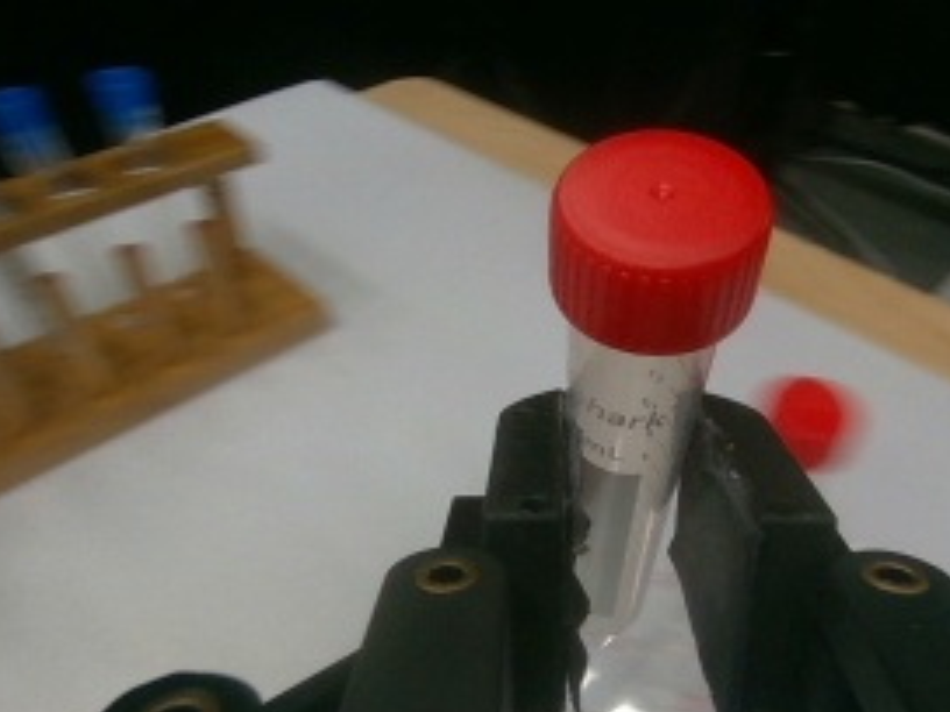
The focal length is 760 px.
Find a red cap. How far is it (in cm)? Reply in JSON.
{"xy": [661, 204], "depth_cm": 5.9}
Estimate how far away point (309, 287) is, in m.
0.40
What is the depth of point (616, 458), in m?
0.08
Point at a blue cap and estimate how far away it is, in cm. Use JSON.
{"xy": [123, 89], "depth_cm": 28.6}
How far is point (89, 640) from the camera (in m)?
0.25
